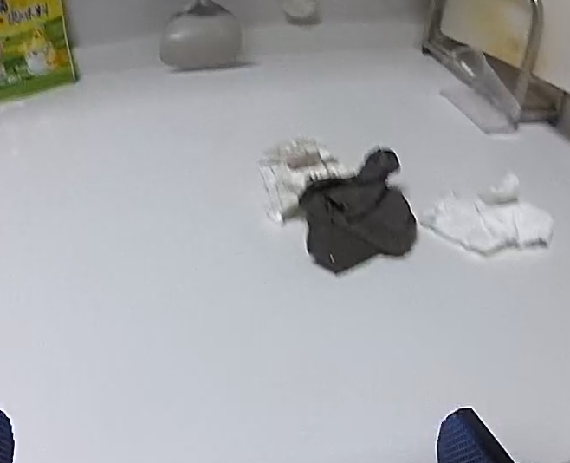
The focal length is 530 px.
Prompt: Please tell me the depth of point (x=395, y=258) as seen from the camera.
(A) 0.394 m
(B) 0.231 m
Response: A

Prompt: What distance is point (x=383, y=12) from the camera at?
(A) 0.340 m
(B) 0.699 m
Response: B

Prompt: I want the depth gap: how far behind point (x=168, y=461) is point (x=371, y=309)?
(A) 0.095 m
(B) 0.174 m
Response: A

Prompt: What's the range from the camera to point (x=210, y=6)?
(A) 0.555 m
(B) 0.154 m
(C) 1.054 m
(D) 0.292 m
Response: A

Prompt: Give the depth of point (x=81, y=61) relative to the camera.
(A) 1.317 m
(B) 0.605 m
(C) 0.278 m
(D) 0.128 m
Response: B

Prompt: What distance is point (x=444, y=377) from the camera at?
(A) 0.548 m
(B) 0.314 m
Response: B

